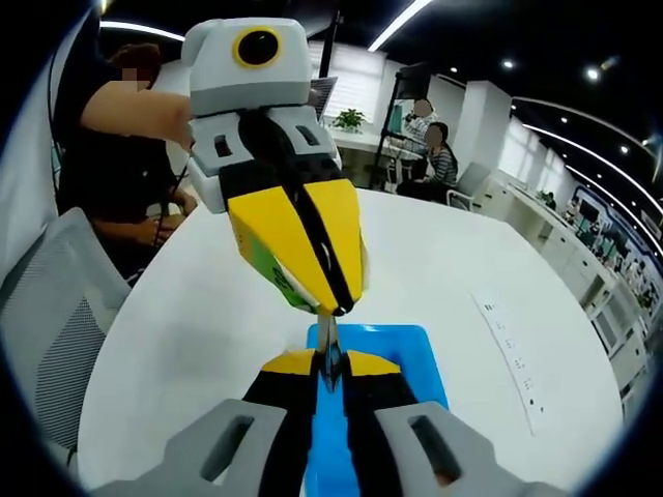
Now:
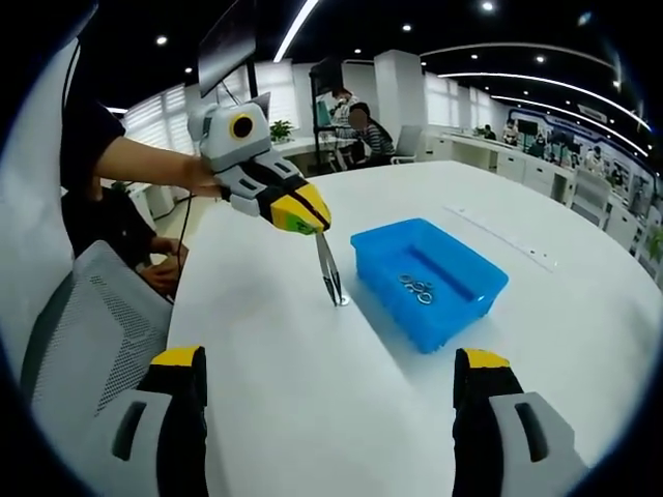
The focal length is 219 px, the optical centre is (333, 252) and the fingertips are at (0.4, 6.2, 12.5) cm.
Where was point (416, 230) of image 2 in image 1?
[409, 345]
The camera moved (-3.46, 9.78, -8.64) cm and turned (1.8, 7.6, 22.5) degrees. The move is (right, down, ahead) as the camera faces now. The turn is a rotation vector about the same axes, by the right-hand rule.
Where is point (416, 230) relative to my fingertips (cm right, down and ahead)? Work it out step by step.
Same point in image 1: (409, 345)
Lens distortion: noticeable, but triangulation still works here
Without the rotation = (409, 345) rotated by (-1.8, -7.6, -22.5) degrees = (409, 319)
Shift in y = 319 - 230 = 89 px
Pixels from centre = 319 - 252 = 67 px
Depth = (focal length * move down - pixels from centre * move ahead) / shift = (219 * 9.78 - 67 * (-8.64)) / 89 = (2141.82 - (-578.88)) / 89 = 2720.7 / 89 = 30.6 cm
Right of the camera: about 12.4 cm
Down from the camera: about -3.2 cm
From the fingertips = (right, down, depth) - fingertips = (12.4, -3.2, 30.6) - (0.4, 6.2, 12.5) = (12.0, -9.4, 18.1) cm
Would closing now pinch that exact spot? no
